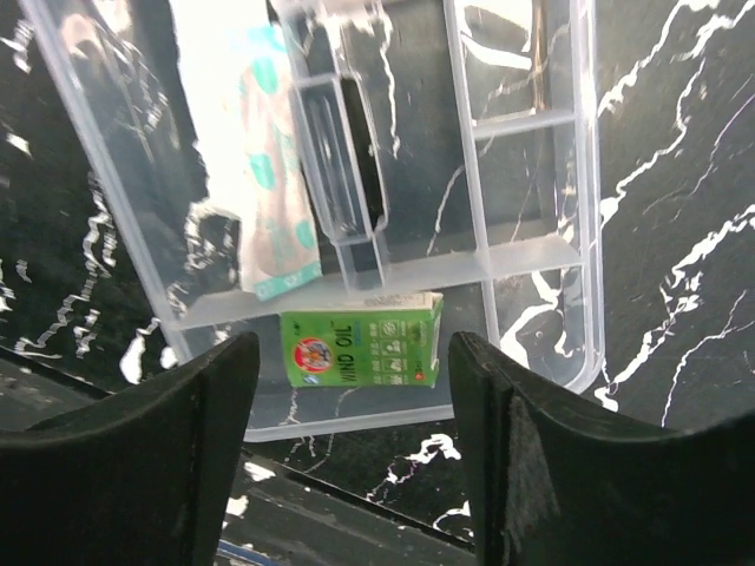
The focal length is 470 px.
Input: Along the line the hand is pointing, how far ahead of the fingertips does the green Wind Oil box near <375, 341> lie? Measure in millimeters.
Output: Depth-wise, along the approach, the green Wind Oil box near <375, 341> lies in front of the fingers by 10 millimeters.
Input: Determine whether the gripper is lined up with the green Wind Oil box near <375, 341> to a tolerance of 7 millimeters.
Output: Nope
